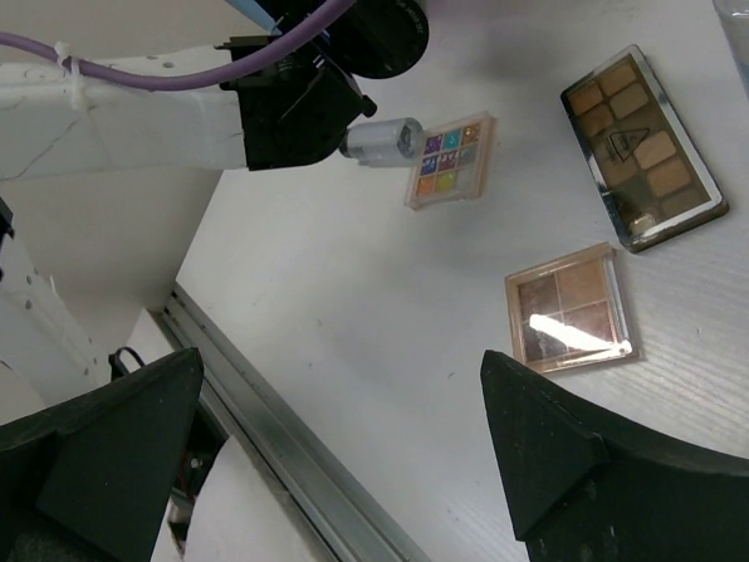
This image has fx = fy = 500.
Between the multicoloured palette at [451, 169] and the small square tan palette at [566, 307], which lies closer to the gripper fingers?
The small square tan palette.
